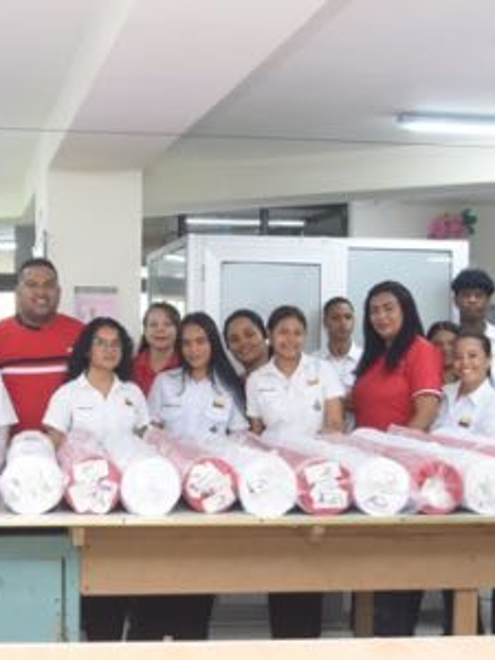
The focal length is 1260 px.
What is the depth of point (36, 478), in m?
2.92
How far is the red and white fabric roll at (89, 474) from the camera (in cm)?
292.8
